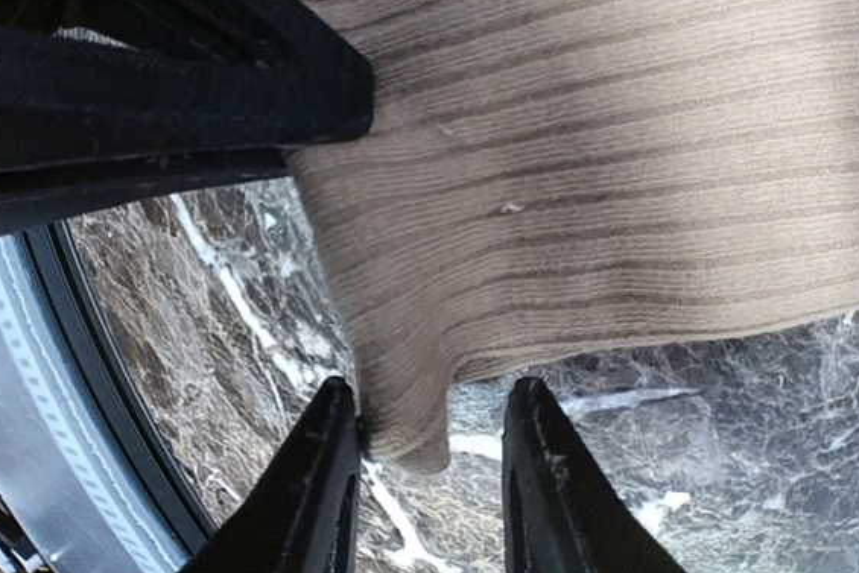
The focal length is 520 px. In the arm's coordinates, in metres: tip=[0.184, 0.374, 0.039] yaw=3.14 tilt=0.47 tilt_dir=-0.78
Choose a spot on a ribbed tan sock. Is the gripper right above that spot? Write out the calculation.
Ribbed tan sock: pixel (649, 132)
Going straight down, the gripper lands at: (431, 411)
Gap right in the image ≈ 0.029 m
Gap up in the image ≈ 0.044 m
Image right, in the arm's axes = (cos(yaw), sin(yaw)) = (cos(3.14), sin(3.14)) = (-1.000, 0.002)
Image up, in the arm's axes = (-sin(yaw), cos(yaw)) = (-0.002, -1.000)
Move = gap right × image right + gap up × image up = 0.029 × (-1.000, 0.002) + 0.044 × (-0.002, -1.000) = (-0.029, -0.044) m
New position = tip + move = (0.184, 0.374) + (-0.029, -0.044) = (0.155, 0.330) m
Length of the move = √((-0.029)² + (-0.044)²) = 0.053 m
Lined up (within 0.02 m)? 0.053 ≥ 0.02, so no
